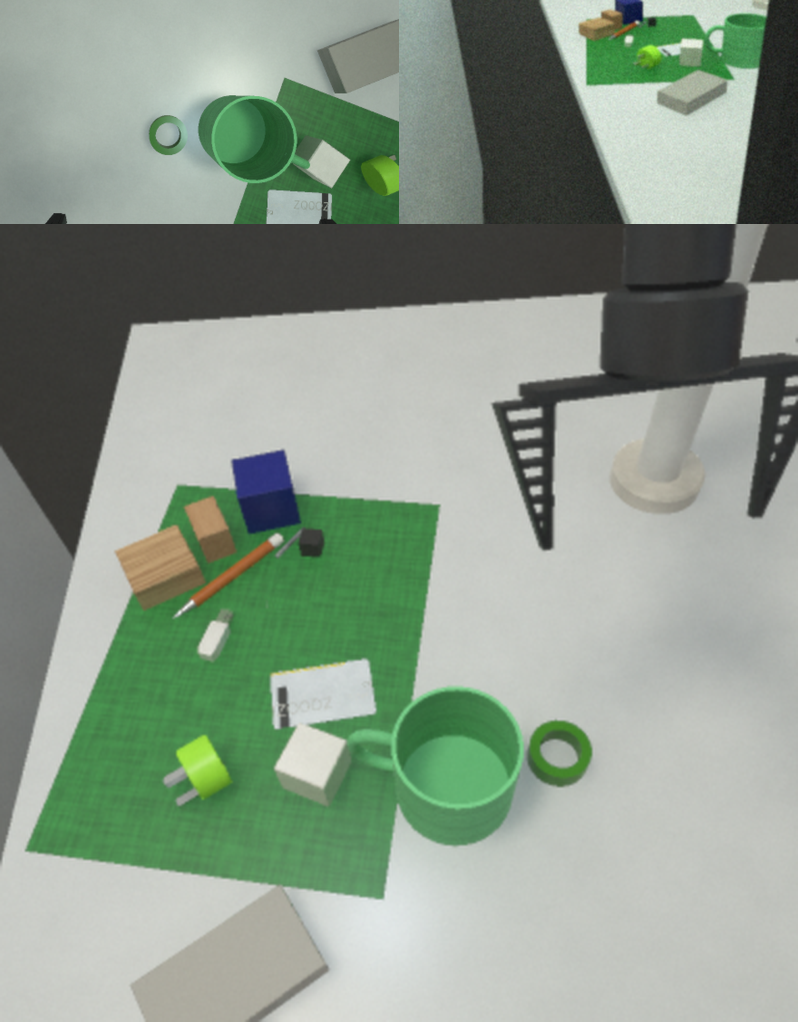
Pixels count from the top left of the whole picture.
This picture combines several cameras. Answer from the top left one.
the box at (x=370, y=56) horizontal offset from tool tip (inches): 9.9 to the right
the card approach depth from fingertips (inches): 7.9
the cube at (x=321, y=161) left-right offset from the jaws (inches): 6.9 to the right
